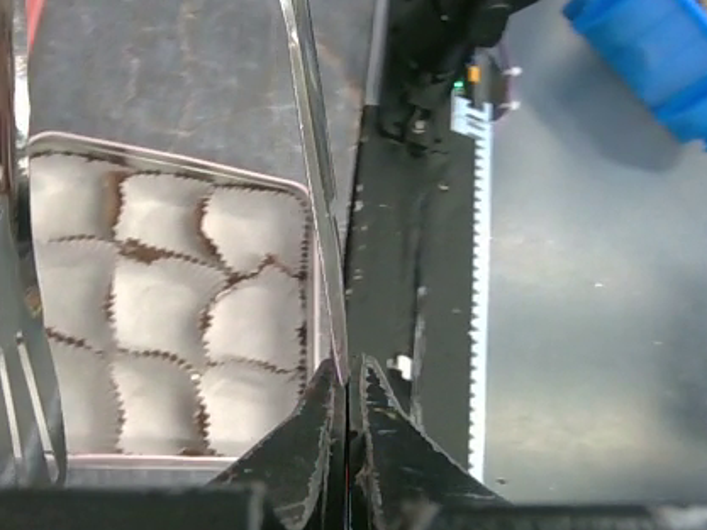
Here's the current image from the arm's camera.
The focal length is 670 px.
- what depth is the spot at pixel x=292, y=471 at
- The depth is 8.3 cm.
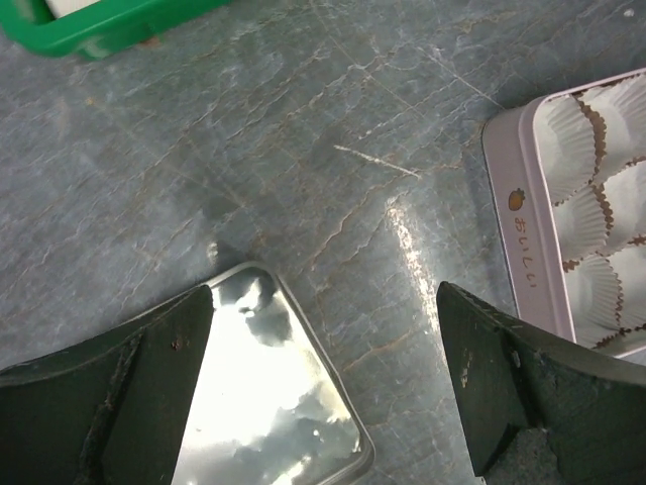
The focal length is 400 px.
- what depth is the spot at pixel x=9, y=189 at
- The depth is 24.7 cm.
